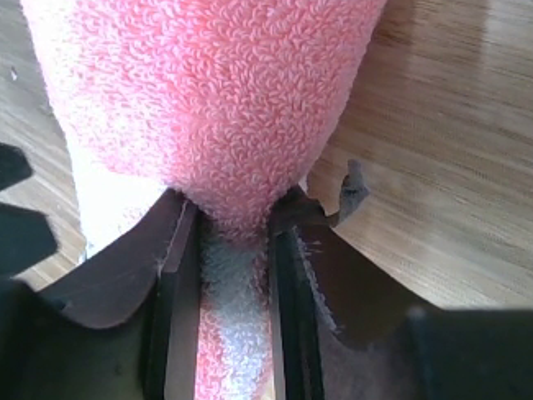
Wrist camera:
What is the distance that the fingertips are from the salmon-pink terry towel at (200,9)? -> Around 58 millimeters to the salmon-pink terry towel at (200,9).
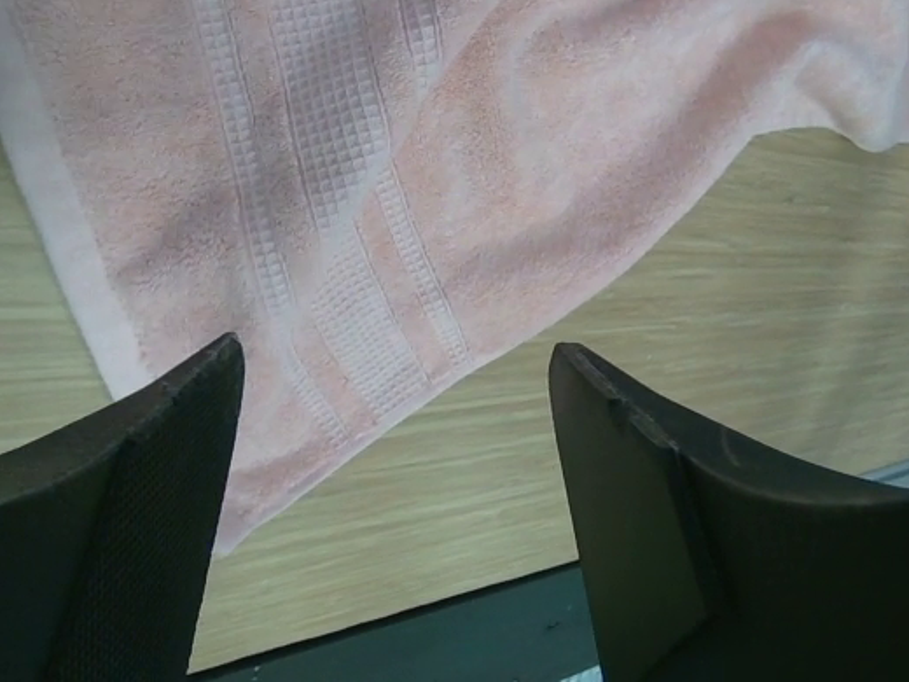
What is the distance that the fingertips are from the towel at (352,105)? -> Around 119 millimeters to the towel at (352,105).
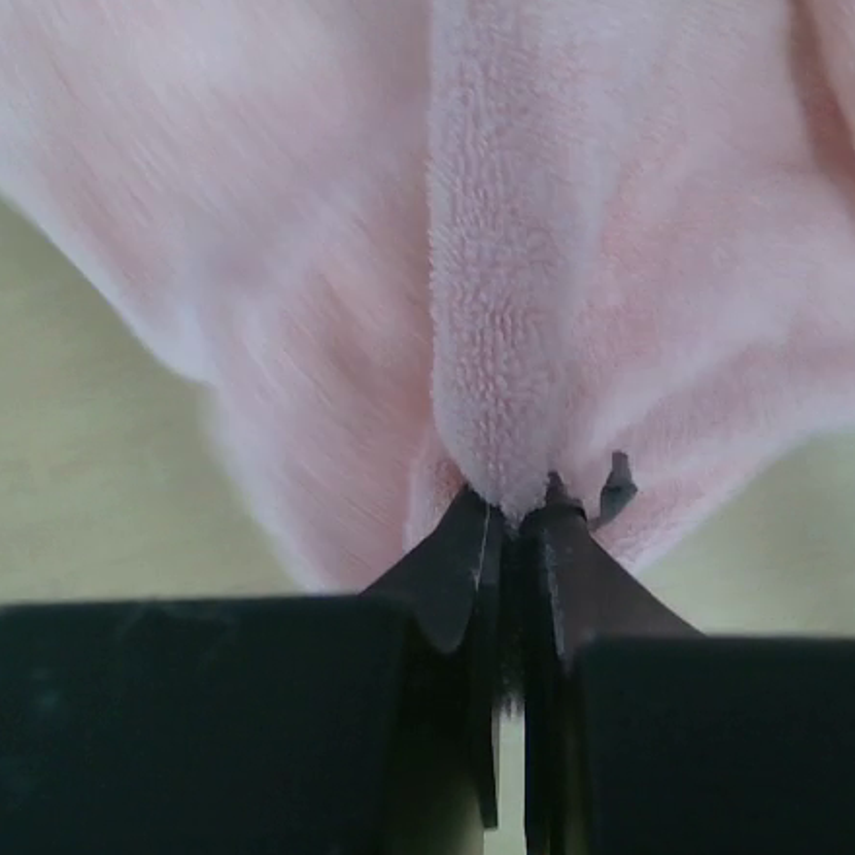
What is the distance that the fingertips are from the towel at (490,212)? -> Around 54 millimeters to the towel at (490,212).
